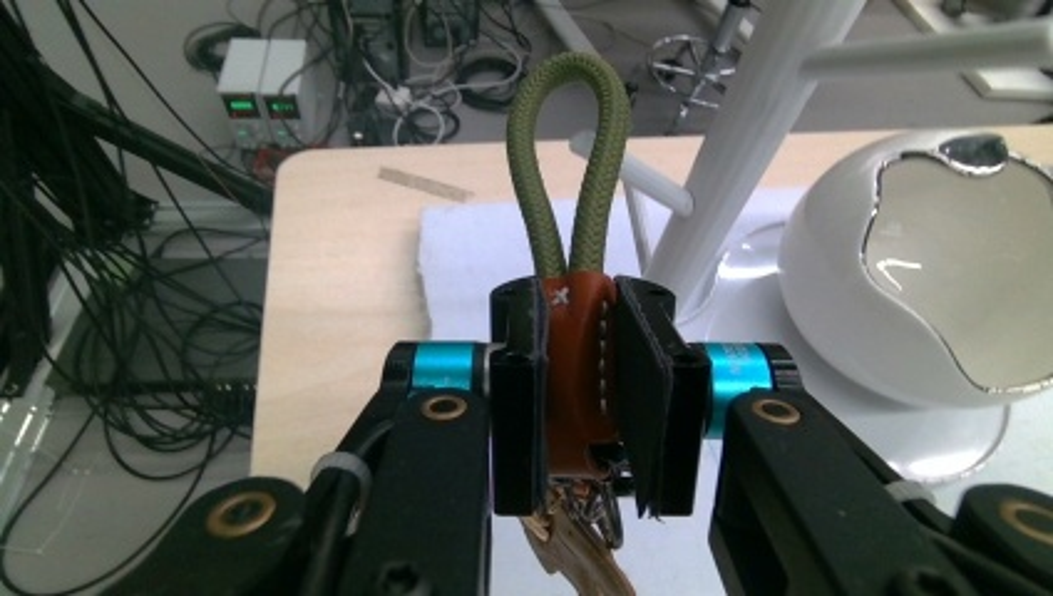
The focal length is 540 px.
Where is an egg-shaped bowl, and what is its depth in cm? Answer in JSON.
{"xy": [920, 271], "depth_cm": 29.8}
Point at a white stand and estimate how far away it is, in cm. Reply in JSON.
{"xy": [746, 137], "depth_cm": 14.6}
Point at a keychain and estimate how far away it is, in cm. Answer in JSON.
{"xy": [577, 361], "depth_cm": 9.6}
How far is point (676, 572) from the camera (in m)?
0.236
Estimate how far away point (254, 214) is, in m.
1.099
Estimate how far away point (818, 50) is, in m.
0.129
